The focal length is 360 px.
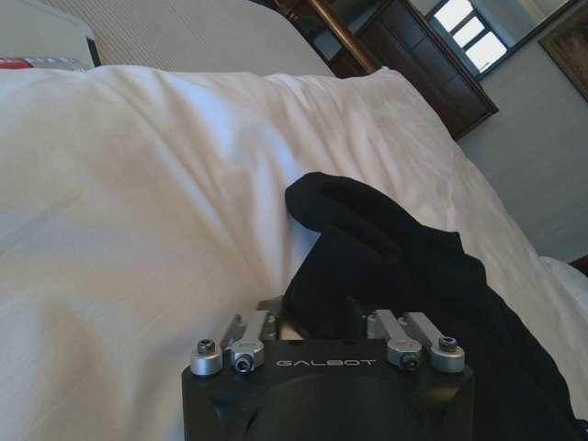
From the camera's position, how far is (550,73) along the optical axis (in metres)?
2.828

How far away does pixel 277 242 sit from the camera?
22.9cm

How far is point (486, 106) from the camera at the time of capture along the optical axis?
104.37 inches

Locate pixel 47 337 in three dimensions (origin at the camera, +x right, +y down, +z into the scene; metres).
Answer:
(-0.078, 0.035, 0.112)

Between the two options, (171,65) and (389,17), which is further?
(389,17)

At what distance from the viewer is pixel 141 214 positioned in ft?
0.538

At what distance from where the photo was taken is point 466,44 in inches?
115.71

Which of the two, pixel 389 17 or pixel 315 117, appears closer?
pixel 315 117

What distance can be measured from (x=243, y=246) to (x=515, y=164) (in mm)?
3554

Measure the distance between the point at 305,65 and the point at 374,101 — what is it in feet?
1.855

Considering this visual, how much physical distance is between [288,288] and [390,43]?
2974mm

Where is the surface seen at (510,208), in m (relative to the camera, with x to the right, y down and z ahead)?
(1.948, -0.160, 3.277)

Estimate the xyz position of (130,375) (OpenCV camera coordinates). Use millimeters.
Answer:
(-57, 51, 123)

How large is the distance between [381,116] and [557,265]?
4.217 ft

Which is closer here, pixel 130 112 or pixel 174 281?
pixel 174 281

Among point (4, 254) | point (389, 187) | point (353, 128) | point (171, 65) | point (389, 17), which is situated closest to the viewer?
point (4, 254)

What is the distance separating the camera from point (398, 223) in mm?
273

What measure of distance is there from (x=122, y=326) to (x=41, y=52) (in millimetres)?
402

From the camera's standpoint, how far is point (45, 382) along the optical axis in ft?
0.347

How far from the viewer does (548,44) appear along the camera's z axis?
2767 millimetres

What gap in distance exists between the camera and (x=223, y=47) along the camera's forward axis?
0.797 m

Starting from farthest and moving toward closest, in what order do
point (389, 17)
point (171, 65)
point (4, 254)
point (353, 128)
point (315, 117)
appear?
point (389, 17)
point (171, 65)
point (353, 128)
point (315, 117)
point (4, 254)

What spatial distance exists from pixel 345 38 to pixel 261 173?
4.756 ft
